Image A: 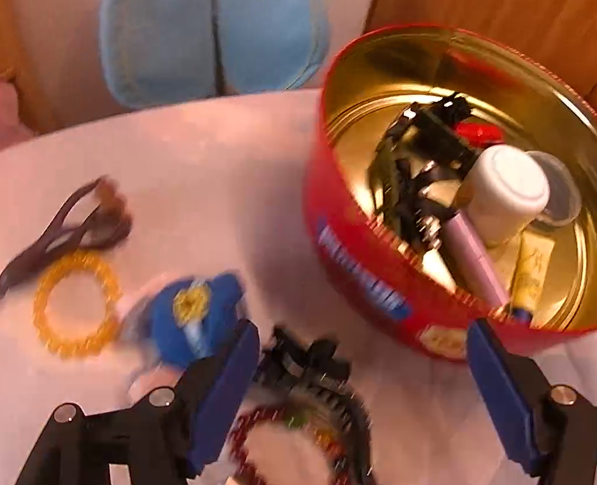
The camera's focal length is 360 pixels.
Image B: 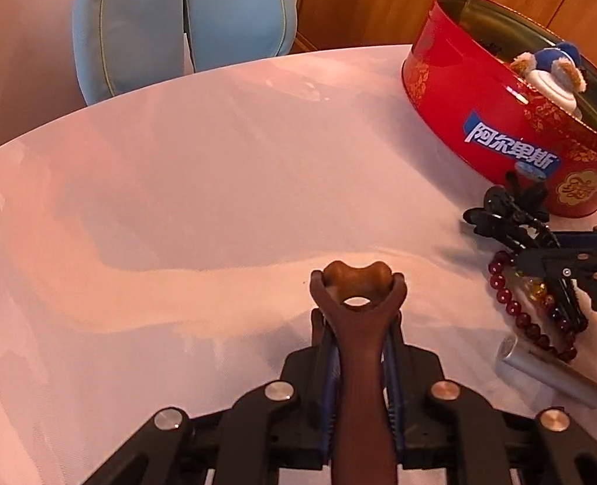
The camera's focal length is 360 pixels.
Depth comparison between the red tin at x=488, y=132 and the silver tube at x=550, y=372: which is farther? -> The red tin
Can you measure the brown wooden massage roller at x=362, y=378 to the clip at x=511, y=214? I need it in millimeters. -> About 166 mm
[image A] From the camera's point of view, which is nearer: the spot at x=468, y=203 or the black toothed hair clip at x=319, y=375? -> The black toothed hair clip at x=319, y=375
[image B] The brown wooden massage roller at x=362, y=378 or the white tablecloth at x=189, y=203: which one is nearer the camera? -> The brown wooden massage roller
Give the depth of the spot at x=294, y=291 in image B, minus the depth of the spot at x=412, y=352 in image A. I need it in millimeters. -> -35 mm
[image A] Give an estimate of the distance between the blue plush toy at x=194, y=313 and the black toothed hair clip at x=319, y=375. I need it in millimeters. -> About 72 mm
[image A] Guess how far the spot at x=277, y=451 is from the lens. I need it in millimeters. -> About 183 mm
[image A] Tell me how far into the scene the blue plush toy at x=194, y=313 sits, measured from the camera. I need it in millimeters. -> About 170 mm
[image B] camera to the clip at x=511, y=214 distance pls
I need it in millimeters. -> About 194 mm
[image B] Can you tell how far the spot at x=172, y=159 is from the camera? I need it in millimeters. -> About 214 mm
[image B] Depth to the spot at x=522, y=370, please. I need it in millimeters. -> About 162 mm
